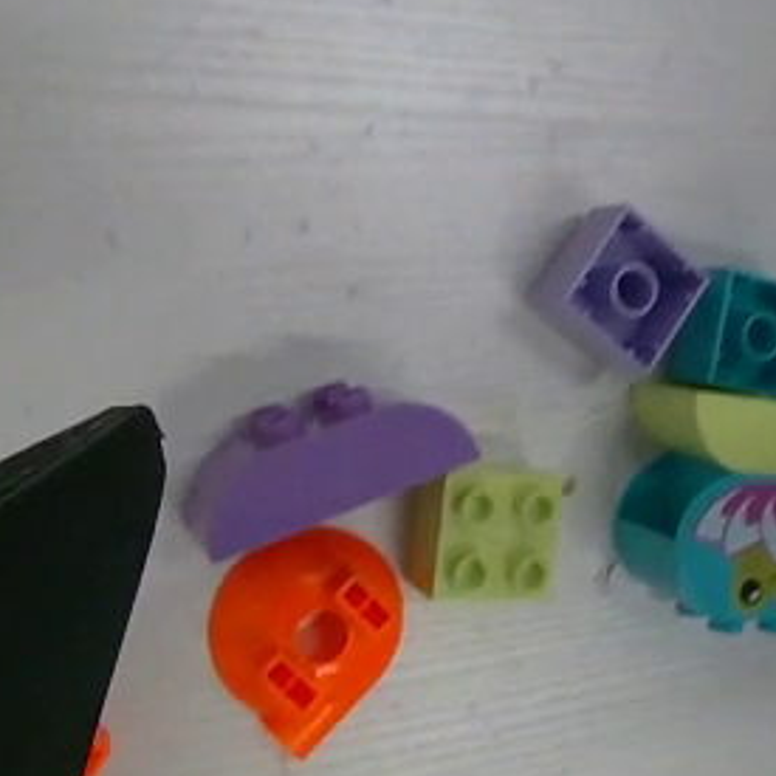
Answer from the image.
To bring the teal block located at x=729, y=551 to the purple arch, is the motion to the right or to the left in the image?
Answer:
left
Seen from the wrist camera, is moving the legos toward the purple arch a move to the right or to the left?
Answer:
left
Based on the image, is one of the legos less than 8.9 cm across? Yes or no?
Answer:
yes
